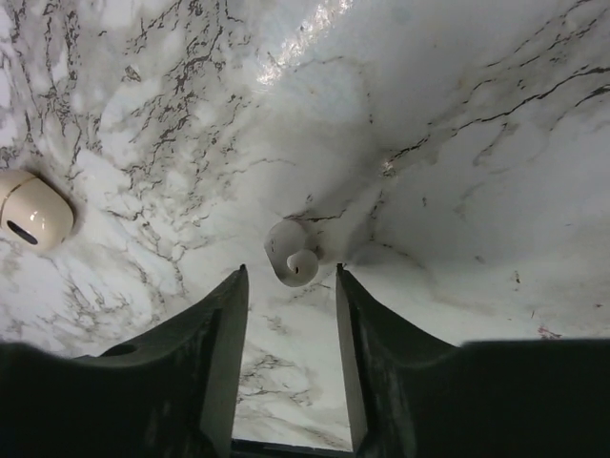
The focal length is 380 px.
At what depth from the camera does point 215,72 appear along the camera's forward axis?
12.4cm

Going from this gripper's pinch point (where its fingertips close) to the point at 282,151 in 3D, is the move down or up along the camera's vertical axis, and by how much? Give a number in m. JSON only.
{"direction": "up", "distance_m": 0.048}

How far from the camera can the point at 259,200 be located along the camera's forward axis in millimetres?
154

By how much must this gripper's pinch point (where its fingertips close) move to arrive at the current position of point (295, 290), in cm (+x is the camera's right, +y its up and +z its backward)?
(0.0, -0.9, -3.4)

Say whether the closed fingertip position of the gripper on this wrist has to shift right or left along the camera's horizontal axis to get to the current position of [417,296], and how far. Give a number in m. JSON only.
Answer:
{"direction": "right", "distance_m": 0.051}

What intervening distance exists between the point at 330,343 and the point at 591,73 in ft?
0.52

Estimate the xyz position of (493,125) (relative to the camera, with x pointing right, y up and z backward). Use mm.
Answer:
(50, 29, -101)

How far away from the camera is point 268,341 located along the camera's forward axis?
8.94 inches

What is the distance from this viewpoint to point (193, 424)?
0.08m

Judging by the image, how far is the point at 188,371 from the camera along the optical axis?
0.265 ft

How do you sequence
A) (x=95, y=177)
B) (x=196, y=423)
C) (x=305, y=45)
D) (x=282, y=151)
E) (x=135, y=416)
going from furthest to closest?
(x=95, y=177)
(x=282, y=151)
(x=305, y=45)
(x=196, y=423)
(x=135, y=416)

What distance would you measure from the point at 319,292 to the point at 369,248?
4.2cm

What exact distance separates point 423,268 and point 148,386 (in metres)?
0.11

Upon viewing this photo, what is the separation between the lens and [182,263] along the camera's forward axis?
0.686ft

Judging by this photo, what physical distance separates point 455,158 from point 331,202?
0.154ft

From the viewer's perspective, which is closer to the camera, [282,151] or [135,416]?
[135,416]

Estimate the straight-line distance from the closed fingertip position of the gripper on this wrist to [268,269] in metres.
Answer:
0.04

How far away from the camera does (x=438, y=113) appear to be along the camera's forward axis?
104mm

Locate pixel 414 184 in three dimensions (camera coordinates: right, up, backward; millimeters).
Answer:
(35, 15, -122)

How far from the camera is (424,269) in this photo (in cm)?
14.2

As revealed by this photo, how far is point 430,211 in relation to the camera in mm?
126

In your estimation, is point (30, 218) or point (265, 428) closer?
point (30, 218)

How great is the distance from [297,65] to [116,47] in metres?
0.07

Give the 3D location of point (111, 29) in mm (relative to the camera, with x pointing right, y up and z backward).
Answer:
(-69, 71, -130)

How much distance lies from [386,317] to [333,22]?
0.08m

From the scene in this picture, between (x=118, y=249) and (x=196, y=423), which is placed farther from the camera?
(x=118, y=249)

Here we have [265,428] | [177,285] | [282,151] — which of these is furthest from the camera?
[265,428]
